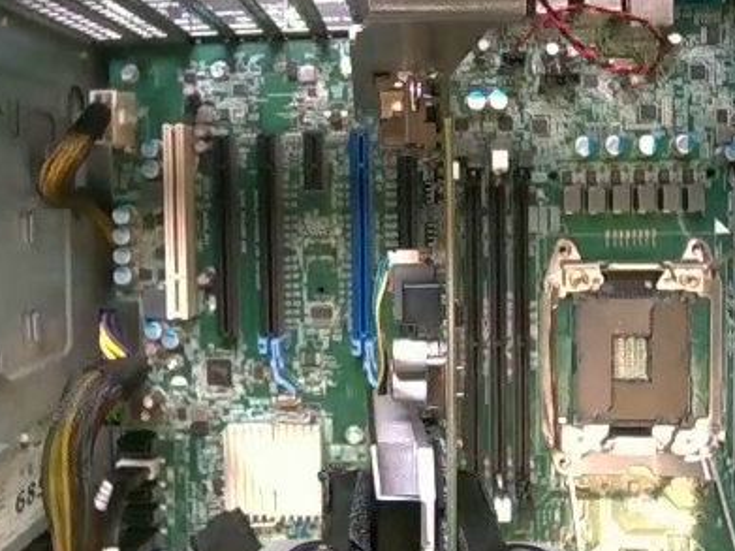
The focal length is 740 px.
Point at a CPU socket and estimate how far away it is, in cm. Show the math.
Pixel: (630, 330)
Edges: (630, 262), (630, 471)
Apparent size = 471 - 262 = 209 px
Actual size ≈ 8.8 cm
Depth = focal length × actual size / apparent size = 740 × 8.8 / 209 = 31.2 cm
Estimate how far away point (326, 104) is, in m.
0.331
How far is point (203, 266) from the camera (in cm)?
33.8
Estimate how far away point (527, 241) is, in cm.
31.8
